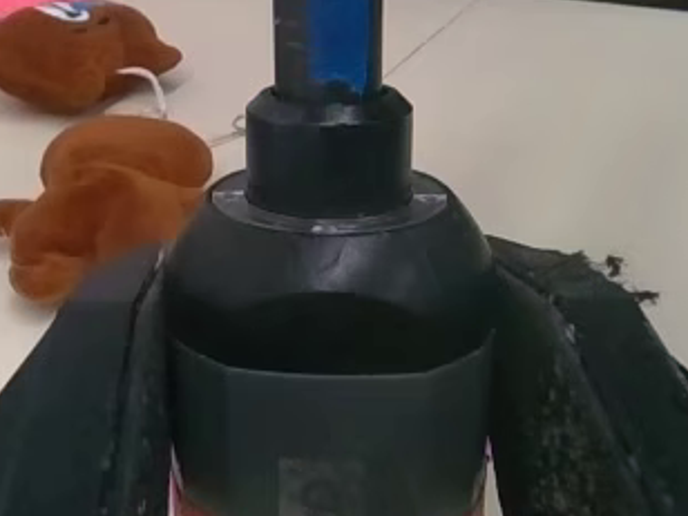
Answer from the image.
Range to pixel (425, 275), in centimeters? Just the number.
8.0
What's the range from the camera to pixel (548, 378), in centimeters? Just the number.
7.7
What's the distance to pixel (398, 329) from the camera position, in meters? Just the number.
0.079
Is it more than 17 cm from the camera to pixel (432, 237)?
Nope.
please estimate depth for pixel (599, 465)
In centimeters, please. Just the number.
6.9
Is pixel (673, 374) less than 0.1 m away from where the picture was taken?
Yep.
